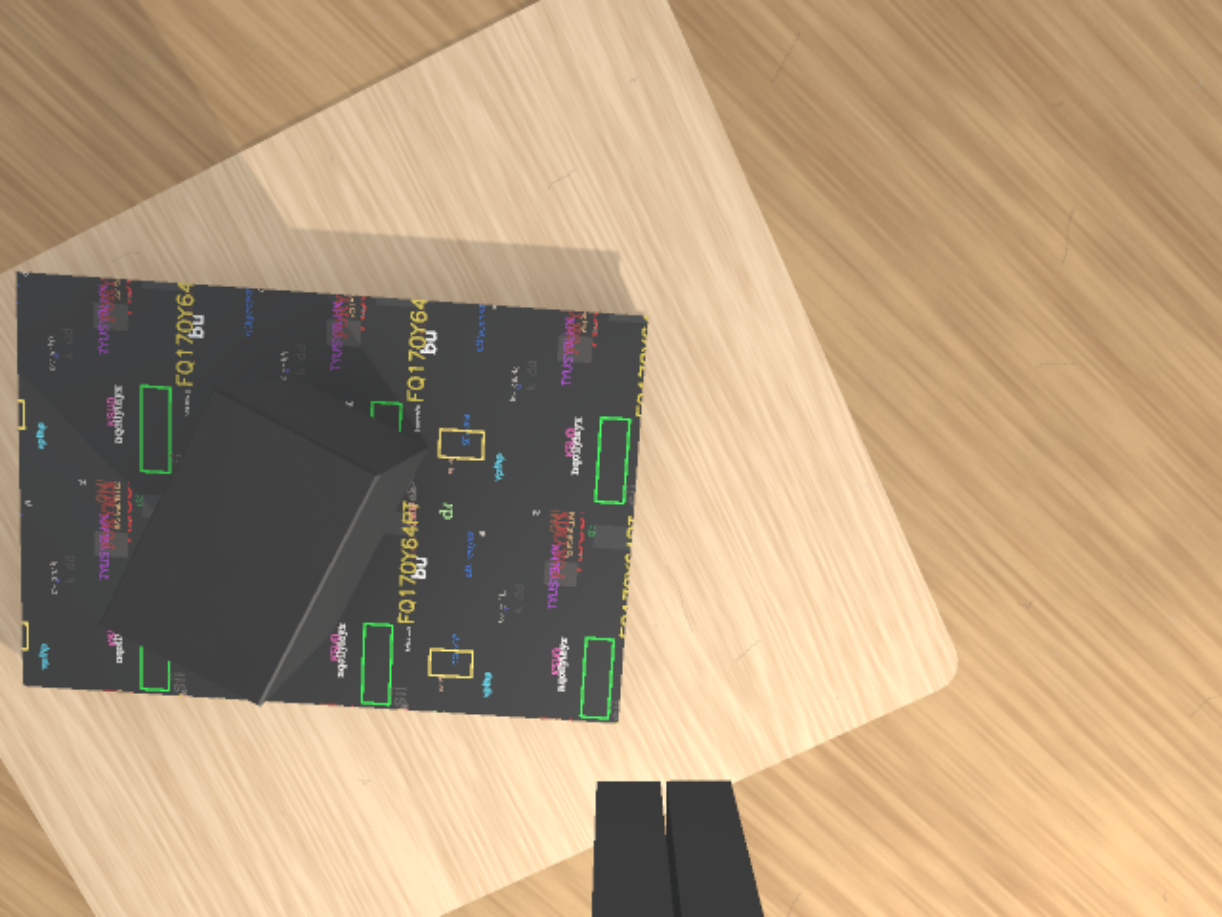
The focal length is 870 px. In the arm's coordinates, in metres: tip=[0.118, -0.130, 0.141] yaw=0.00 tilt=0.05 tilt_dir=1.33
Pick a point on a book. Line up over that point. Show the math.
Book: at (461, 545)
Spot straight below the gripper: (629, 553)
Offset right in the picture ≈ -0.059 m
Offset up in the picture ≈ 0.007 m
Picture right, in the arm's axes = (cos(yaw), sin(yaw)) = (cos(0.00), sin(0.00)) = (1.000, 0.000)
Picture up, in the arm's axes = (-sin(yaw), cos(yaw)) = (0.000, 1.000)
Move = offset right × picture right + offset up × picture up = -0.059 × (1.000, 0.000) + 0.007 × (0.000, 1.000) = (-0.059, 0.007) m
New position = tip + move = (0.118, -0.130) + (-0.059, 0.007) = (0.059, -0.123) m
Distance to move = √((-0.059)² + 0.007²) = 0.059 m
Already lined up (within 0.02 m)? 0.059 ≥ 0.02, so no
